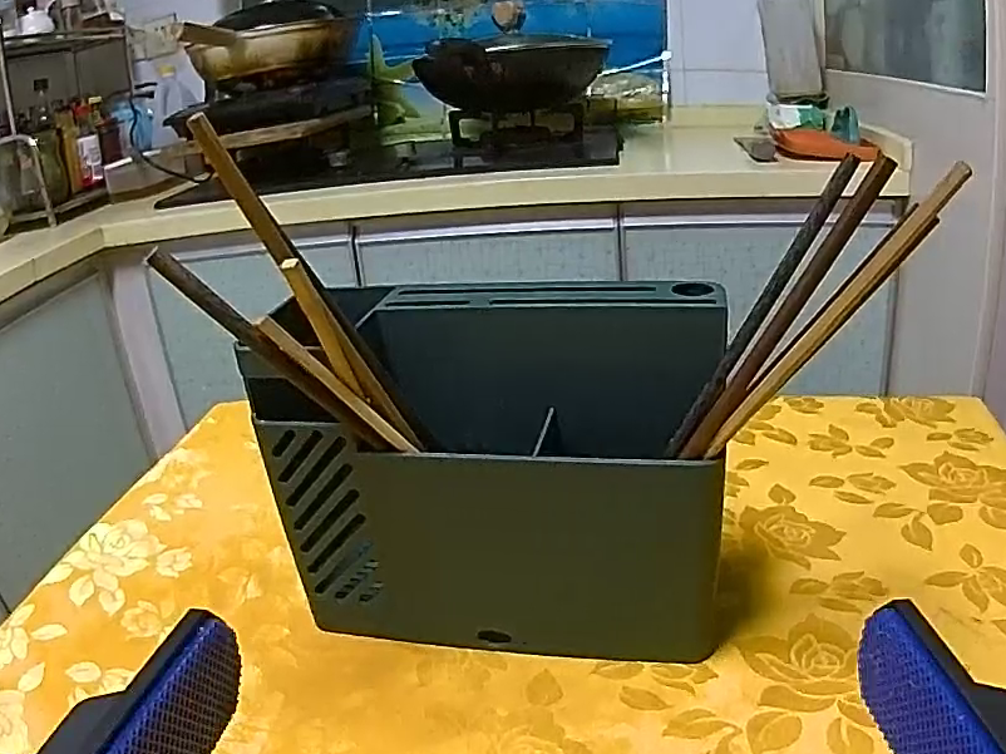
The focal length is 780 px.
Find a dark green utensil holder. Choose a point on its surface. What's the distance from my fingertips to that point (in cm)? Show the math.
Where the fingertips would meet: pixel (554, 615), depth: about 12.9 cm
Dark green utensil holder: pixel (545, 527), depth: about 32.7 cm
Forward = object depth - fingertip depth = 32.7 - 12.9 = 19.8 cm
Right of the fingertips: about -0.2 cm
Down from the fingertips: about 1.7 cm
Distance = sqrt(forward^2 + right^2 + down^2) = sqrt(19.8^2 + (-0.2)^2 + 1.7^2) = 19.9 cm
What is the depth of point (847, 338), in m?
1.033
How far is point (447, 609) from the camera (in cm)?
36.3
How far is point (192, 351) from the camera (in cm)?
114.3
